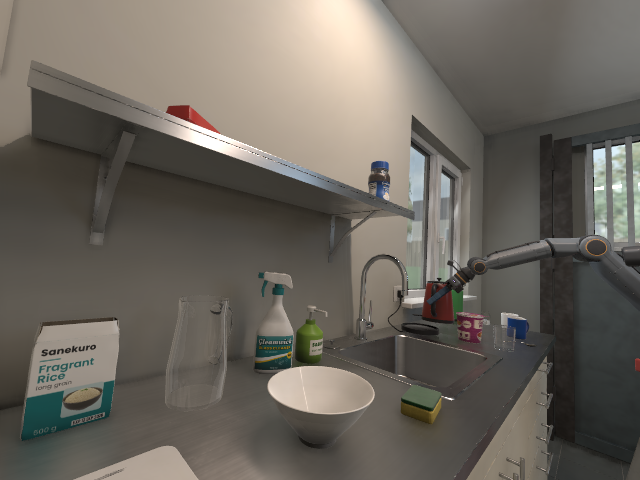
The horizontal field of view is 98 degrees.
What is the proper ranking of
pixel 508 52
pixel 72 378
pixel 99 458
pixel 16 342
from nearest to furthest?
pixel 99 458 → pixel 72 378 → pixel 16 342 → pixel 508 52

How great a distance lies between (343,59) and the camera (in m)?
1.228

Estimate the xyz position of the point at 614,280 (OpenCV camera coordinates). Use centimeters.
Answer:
(116.3, 16.0, 110.5)

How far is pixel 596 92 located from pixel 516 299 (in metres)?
1.691

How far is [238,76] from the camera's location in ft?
2.822

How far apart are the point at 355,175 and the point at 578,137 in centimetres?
215.7

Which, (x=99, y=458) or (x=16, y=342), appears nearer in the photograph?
(x=99, y=458)

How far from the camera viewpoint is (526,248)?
47.92 inches

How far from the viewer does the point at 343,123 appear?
1222 mm

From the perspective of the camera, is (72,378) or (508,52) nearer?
(72,378)

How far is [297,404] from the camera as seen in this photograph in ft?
1.739

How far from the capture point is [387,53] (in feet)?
4.908

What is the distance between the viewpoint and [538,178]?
8.096 feet

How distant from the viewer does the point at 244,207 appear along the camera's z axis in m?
0.869

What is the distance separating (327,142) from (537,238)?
7.505ft

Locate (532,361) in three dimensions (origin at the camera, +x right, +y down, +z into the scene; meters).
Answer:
(0.775, 0.443, 1.021)

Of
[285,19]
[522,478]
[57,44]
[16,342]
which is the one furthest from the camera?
[285,19]

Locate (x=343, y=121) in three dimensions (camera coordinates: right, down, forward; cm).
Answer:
(10.3, -51.8, 122.2)

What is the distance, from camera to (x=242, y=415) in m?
0.541

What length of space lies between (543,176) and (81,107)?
2944 millimetres

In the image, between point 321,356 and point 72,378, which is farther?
point 321,356

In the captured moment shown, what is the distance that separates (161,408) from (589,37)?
2592mm

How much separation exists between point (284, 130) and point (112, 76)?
0.494m
